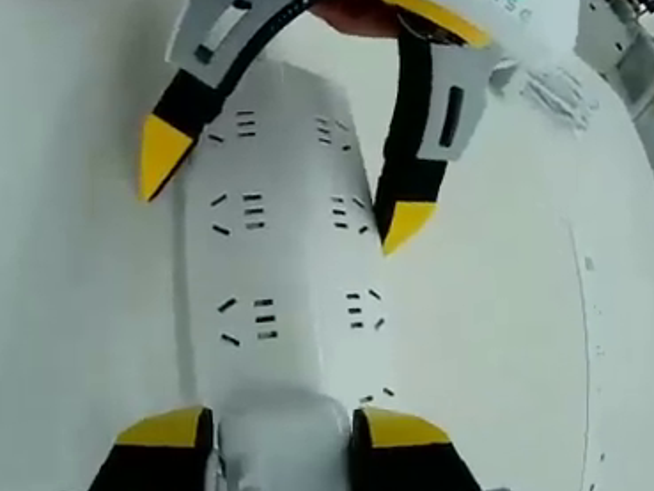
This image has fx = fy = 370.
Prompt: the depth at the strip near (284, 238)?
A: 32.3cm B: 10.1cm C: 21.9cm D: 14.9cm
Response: D

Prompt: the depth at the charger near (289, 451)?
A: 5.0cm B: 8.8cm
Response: B

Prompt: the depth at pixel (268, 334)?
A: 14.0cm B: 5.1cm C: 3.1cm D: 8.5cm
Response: A

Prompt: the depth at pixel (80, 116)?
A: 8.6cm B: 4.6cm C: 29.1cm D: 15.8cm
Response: D

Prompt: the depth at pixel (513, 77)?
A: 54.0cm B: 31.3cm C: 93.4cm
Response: B

